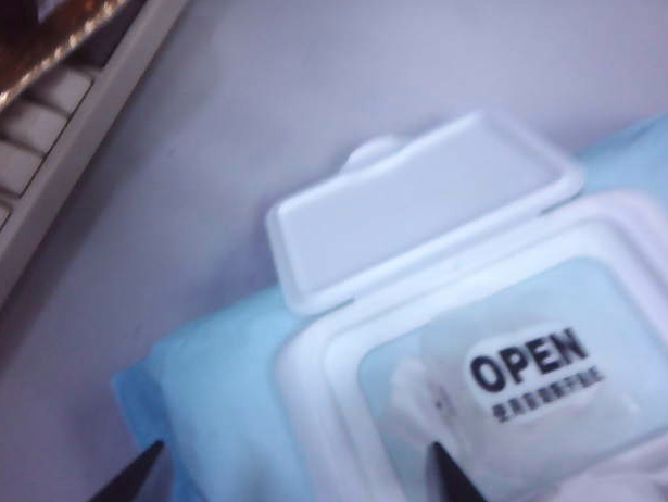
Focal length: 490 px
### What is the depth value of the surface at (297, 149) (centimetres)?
22.0 centimetres

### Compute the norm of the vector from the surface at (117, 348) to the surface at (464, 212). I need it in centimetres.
14.5 centimetres

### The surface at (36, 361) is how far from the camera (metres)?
0.202 metres

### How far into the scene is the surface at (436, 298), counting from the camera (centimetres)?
13.0 centimetres

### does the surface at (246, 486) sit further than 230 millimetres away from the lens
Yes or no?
No

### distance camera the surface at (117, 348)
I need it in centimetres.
19.9 centimetres

